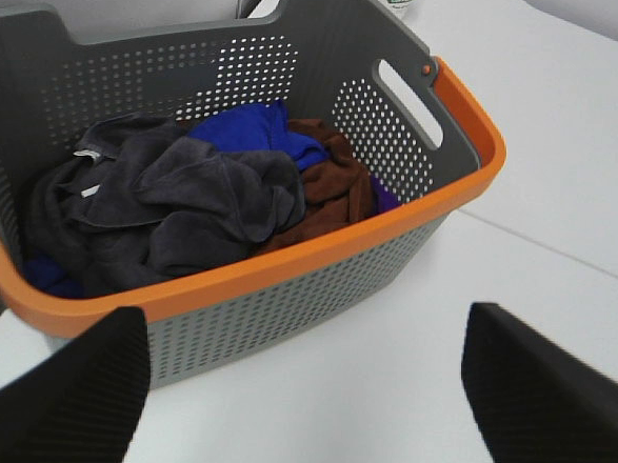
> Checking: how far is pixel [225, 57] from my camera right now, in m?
0.508
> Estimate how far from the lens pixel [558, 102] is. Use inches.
32.3
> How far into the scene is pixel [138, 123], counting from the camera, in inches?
20.1
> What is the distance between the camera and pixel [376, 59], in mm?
516
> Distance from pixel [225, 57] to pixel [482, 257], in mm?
361
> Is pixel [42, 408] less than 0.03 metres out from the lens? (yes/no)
no
